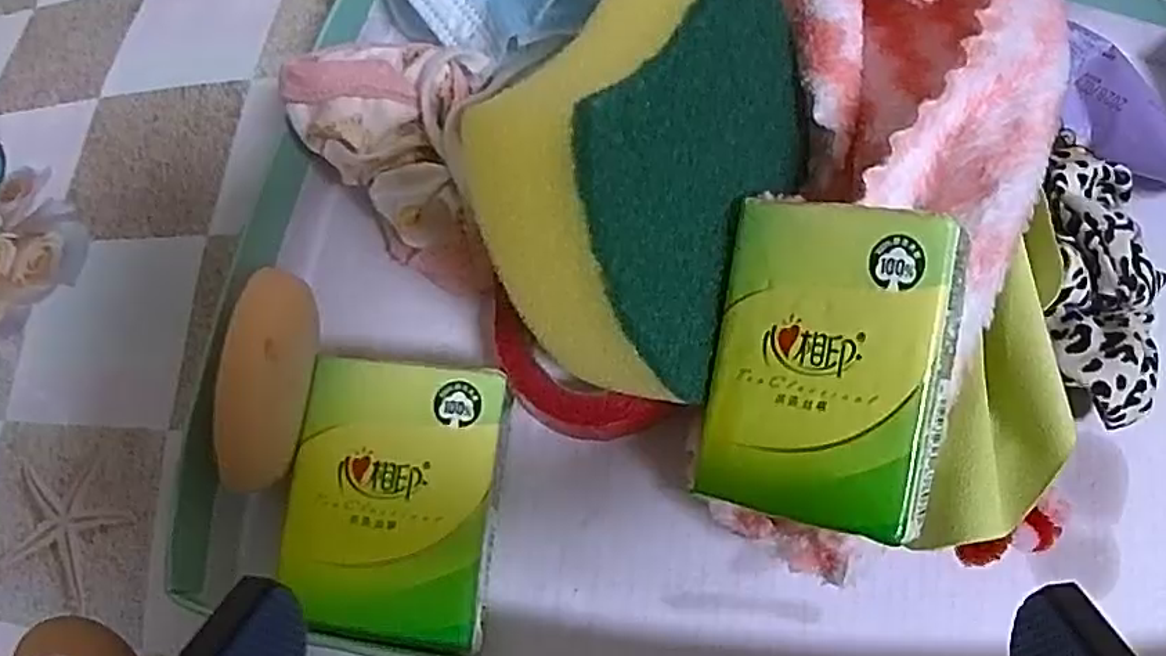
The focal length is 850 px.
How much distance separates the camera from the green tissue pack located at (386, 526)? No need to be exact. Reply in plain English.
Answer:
18 cm from the camera.
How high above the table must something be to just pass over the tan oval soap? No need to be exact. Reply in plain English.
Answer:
It reaches 5 cm.
